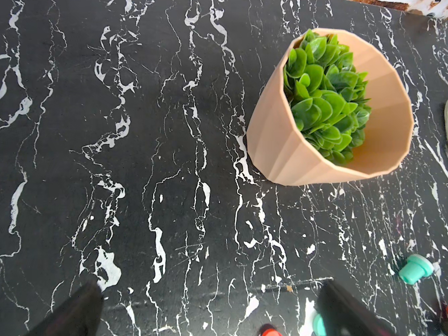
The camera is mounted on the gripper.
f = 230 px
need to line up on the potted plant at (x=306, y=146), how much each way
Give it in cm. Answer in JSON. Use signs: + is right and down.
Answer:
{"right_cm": 7.1, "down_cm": -2.3}
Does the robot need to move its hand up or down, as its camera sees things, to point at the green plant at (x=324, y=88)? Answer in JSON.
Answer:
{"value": "up"}
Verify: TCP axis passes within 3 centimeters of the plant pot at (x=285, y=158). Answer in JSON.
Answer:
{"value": false}
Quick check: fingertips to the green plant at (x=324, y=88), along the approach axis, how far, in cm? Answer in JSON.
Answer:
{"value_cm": 13.0}
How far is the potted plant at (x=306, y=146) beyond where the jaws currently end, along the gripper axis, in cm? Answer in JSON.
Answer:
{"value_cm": 9.7}
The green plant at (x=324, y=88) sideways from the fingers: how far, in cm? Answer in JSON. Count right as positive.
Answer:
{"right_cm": 9.1}
